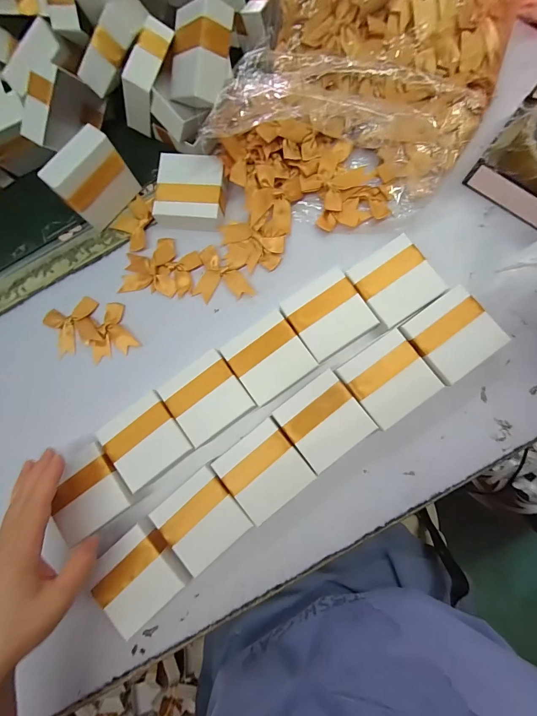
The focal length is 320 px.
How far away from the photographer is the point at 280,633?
27.2 cm

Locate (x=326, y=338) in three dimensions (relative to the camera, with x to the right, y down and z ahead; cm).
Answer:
(5.6, -1.9, 30.5)

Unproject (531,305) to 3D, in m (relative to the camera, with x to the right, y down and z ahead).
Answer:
(0.262, -0.053, 0.320)

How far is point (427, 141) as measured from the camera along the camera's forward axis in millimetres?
314

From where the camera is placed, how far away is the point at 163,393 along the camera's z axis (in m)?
0.309

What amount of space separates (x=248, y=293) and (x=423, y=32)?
0.285 m

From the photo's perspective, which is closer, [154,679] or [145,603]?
[145,603]

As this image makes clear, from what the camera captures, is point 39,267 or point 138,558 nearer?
point 138,558

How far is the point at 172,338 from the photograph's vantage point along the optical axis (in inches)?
13.36

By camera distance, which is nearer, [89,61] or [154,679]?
[89,61]

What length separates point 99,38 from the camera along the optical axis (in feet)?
0.959

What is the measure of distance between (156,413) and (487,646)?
30.9 cm

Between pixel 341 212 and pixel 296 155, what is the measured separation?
0.254 ft

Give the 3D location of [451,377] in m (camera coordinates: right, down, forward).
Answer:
(0.166, 0.017, 0.290)

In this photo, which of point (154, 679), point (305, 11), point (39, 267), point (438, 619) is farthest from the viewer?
point (154, 679)

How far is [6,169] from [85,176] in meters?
0.148

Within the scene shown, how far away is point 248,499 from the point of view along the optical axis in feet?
0.952

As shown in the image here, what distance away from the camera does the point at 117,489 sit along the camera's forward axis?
0.987ft

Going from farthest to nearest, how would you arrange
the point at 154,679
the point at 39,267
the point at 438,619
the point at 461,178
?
1. the point at 154,679
2. the point at 39,267
3. the point at 461,178
4. the point at 438,619

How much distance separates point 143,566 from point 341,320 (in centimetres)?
28.9

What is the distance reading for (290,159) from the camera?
339mm

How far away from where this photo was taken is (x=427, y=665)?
0.190 meters

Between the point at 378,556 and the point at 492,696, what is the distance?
15.5 centimetres
